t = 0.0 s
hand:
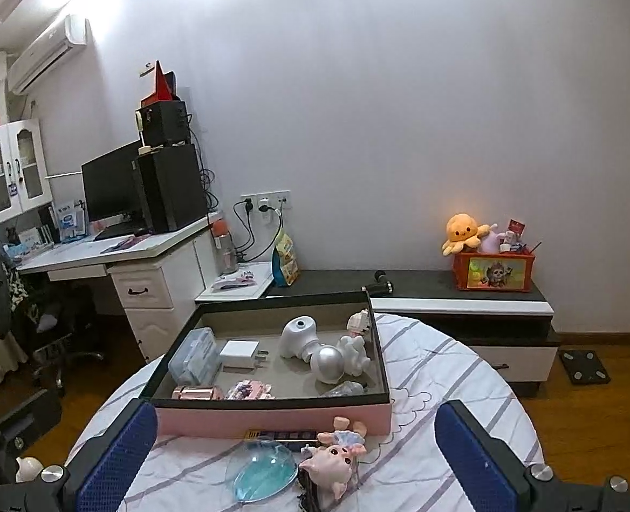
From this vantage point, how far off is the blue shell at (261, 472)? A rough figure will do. 272 millimetres
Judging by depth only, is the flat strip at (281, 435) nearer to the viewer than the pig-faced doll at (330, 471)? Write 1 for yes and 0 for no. 0
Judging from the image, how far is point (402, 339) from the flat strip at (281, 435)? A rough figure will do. 236 millimetres
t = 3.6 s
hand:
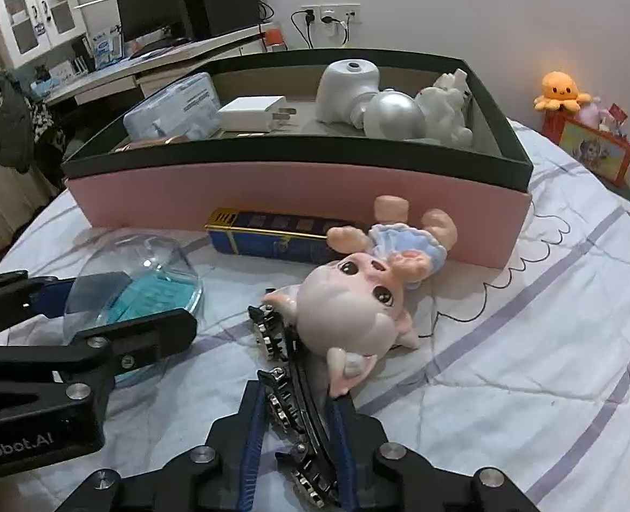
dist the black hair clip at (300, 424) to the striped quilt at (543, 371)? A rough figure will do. 102 millimetres
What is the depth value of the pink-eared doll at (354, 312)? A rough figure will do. 102 millimetres
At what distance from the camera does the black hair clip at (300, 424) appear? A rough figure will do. 99 millimetres
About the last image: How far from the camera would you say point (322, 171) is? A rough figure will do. 142 millimetres
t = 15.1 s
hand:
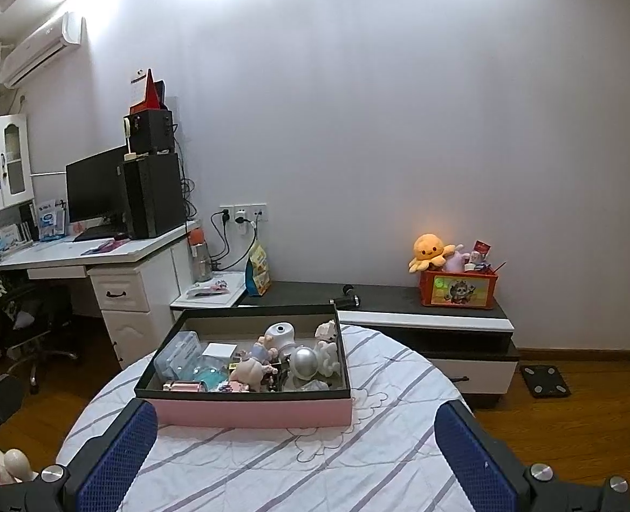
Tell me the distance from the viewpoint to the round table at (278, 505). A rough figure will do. 260 millimetres
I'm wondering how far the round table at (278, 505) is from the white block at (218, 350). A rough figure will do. 282 millimetres
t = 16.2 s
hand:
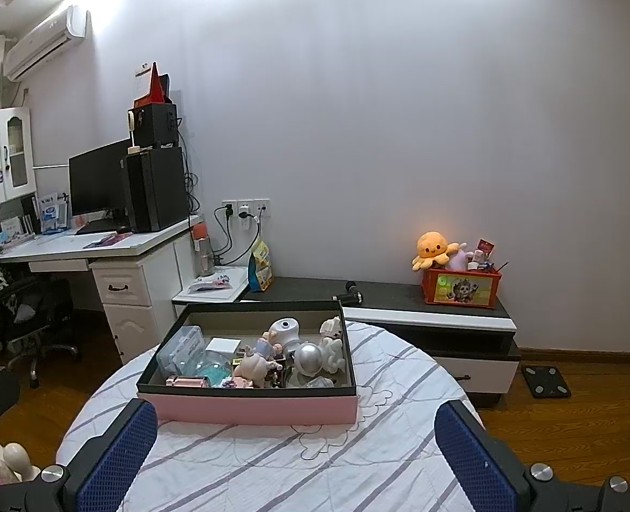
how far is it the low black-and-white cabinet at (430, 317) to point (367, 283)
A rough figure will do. 385 millimetres
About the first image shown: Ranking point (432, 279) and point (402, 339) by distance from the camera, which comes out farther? Point (432, 279)
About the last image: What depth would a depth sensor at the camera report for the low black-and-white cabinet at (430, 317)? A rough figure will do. 1239 millimetres
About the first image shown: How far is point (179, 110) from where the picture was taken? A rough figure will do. 1338 millimetres
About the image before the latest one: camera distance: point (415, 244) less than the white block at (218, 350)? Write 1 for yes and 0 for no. 0
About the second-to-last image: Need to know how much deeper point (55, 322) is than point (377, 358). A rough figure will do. 958 millimetres
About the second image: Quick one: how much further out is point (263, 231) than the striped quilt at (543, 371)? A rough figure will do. 50 millimetres
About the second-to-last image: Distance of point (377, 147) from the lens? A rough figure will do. 1404 millimetres
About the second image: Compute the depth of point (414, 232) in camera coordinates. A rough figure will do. 122 millimetres
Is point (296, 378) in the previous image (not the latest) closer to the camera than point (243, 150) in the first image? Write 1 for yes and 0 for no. 1
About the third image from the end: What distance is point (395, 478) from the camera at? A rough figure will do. 63 millimetres
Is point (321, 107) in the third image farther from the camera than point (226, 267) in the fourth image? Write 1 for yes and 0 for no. 0
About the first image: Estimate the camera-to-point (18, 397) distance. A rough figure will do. 1335 millimetres
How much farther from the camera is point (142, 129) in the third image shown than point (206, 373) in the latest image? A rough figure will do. 797 millimetres
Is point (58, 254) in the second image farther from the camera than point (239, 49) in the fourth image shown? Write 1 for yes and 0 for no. 0
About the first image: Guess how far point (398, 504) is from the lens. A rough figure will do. 223 millimetres
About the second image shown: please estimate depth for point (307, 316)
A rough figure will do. 108 millimetres
